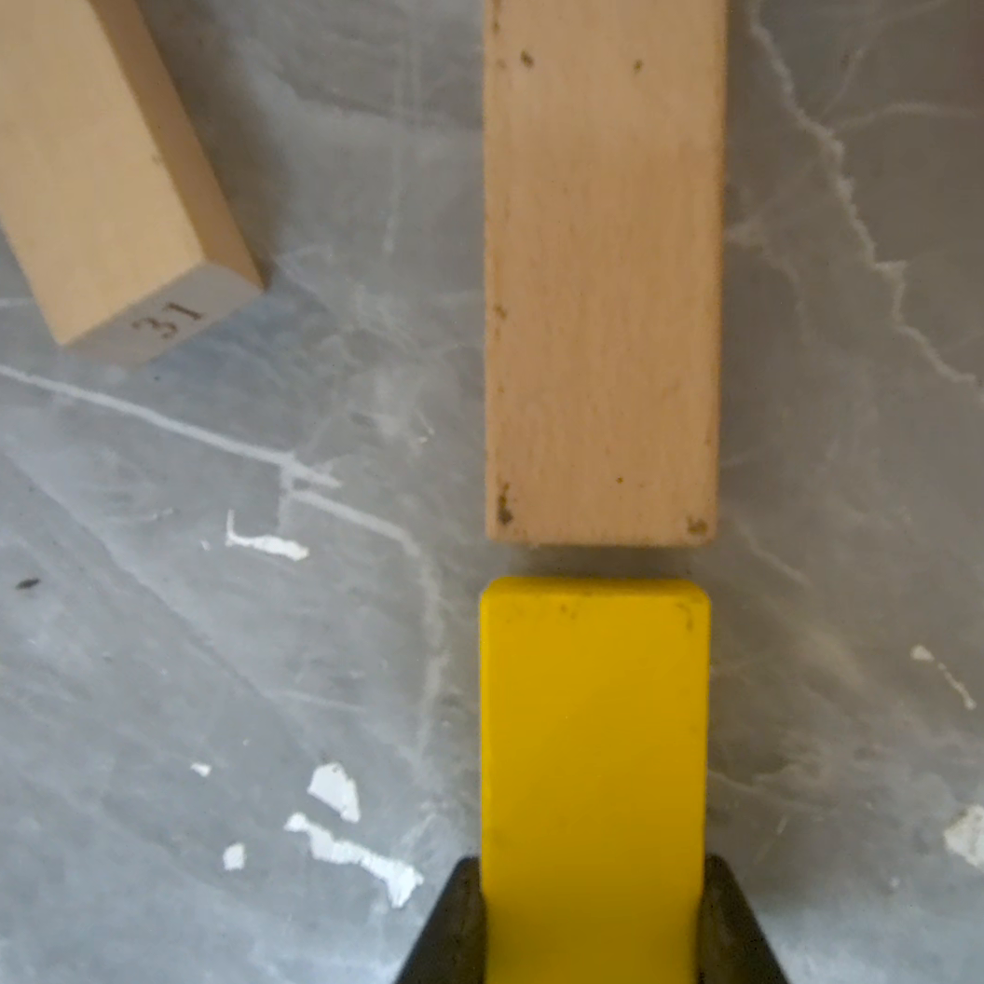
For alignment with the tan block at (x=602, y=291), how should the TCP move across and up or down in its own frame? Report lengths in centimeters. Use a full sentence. The alignment correction needed for the tan block at (x=602, y=291) in the end effector's frame is 0.3 centimeters right and 7.9 centimeters up.
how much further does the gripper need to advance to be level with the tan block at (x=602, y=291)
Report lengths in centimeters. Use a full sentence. The approach depth from the fingertips to the tan block at (x=602, y=291) is about 2.0 centimeters.
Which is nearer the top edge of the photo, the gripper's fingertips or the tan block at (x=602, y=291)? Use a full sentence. The tan block at (x=602, y=291) is closer to the top edge than the gripper's fingertips.
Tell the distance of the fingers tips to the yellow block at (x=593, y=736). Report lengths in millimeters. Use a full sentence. The gap from the gripper tips to the yellow block at (x=593, y=736) is around 31 millimeters.
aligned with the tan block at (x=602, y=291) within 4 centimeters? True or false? False
